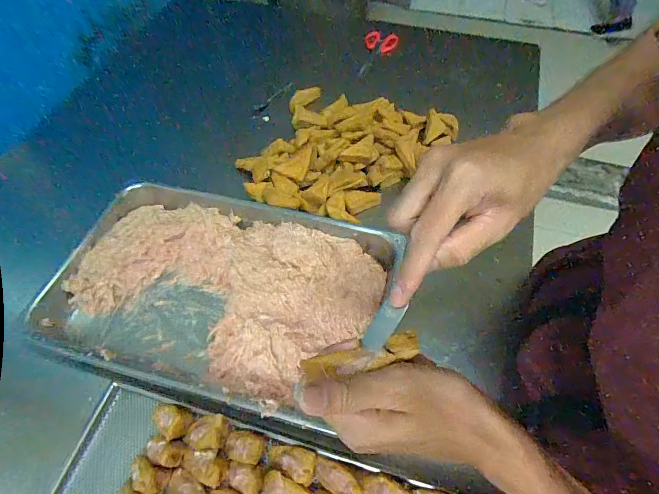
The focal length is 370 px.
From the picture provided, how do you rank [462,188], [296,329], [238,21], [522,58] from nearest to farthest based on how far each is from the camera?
[462,188] → [296,329] → [238,21] → [522,58]

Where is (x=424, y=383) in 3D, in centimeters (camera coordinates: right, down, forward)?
(5.9, 8.6, 23.3)

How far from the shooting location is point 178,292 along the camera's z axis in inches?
25.56

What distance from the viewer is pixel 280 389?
1.729 ft

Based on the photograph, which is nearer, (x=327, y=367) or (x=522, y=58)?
(x=327, y=367)

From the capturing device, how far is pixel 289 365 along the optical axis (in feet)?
1.81

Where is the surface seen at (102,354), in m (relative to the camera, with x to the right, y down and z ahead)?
(-0.324, 0.154, 0.530)

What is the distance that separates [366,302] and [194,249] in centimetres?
32.1

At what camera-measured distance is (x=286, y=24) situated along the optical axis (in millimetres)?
768

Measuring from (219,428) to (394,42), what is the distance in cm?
99.3

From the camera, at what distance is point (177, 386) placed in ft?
1.62

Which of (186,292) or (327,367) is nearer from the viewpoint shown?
(327,367)

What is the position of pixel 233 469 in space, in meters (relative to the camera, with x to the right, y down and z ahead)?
(-0.120, 0.280, 0.467)

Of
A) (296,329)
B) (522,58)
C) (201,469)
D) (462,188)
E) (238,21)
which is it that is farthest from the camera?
(522,58)

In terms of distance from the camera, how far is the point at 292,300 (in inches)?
23.69

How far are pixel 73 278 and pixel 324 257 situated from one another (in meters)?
0.42

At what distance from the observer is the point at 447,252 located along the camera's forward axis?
25.3 centimetres

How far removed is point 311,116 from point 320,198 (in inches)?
8.95

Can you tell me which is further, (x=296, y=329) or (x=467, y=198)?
(x=296, y=329)

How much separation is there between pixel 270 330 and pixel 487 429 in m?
0.38

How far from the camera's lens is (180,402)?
52.3 cm

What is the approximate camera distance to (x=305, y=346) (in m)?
0.56

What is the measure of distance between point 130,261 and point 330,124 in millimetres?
475
